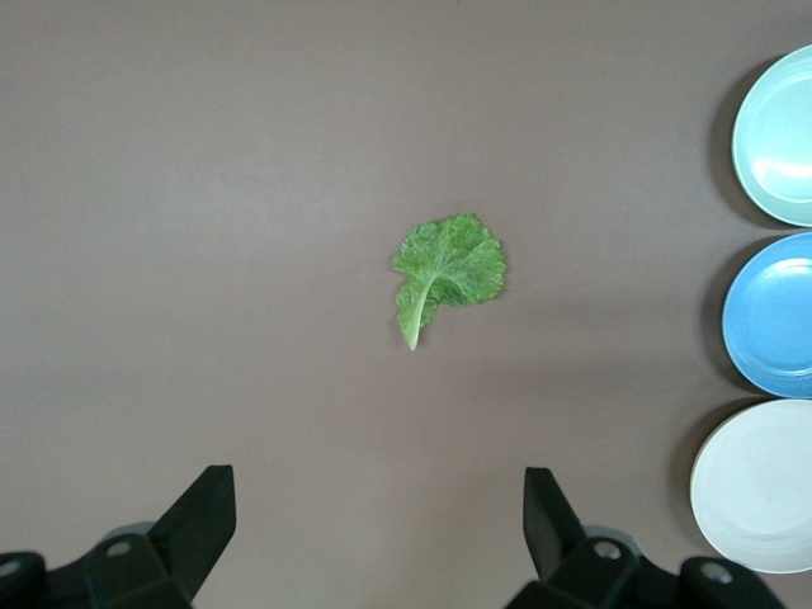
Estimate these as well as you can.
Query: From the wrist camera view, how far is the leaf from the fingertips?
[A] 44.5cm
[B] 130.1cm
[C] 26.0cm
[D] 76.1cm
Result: [A] 44.5cm
